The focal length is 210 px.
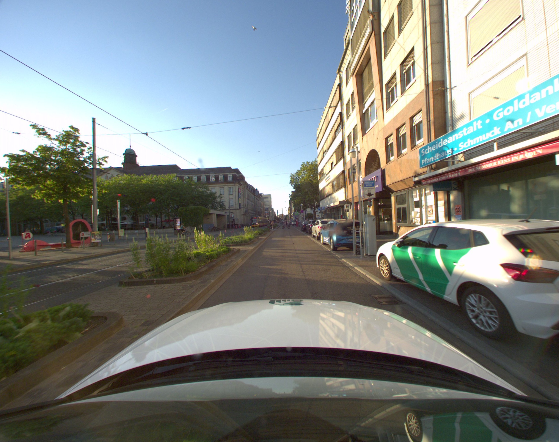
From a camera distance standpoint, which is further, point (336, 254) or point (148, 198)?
point (148, 198)

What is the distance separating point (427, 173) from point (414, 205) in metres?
4.45

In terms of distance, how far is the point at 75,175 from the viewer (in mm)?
17119

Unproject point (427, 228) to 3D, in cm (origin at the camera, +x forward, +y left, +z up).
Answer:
(393, -270, -16)

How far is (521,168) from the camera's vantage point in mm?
6731

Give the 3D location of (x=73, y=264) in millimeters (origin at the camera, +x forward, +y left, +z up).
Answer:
(9403, 9431, -1980)

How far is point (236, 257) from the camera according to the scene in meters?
8.51

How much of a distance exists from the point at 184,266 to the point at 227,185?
3053 inches

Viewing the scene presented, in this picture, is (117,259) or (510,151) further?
(117,259)

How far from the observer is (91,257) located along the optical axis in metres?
11.3

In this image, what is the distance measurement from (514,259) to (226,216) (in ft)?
198

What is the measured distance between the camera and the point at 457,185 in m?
8.78

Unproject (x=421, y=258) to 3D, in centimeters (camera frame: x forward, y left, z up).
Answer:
(377, -250, -68)

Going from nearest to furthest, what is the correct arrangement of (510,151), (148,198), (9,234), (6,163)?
(510,151) → (9,234) → (6,163) → (148,198)

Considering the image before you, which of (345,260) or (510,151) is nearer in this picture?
(510,151)

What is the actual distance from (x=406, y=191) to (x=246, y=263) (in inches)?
411

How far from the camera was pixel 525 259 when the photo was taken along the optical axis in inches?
92.8

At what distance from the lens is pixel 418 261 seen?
3.88 m

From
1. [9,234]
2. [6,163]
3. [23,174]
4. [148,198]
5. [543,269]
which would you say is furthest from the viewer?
[148,198]

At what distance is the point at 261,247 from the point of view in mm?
12376

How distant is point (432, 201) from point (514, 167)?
4.20 m

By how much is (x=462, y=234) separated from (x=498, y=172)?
6.81 metres

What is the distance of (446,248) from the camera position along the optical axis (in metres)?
3.29
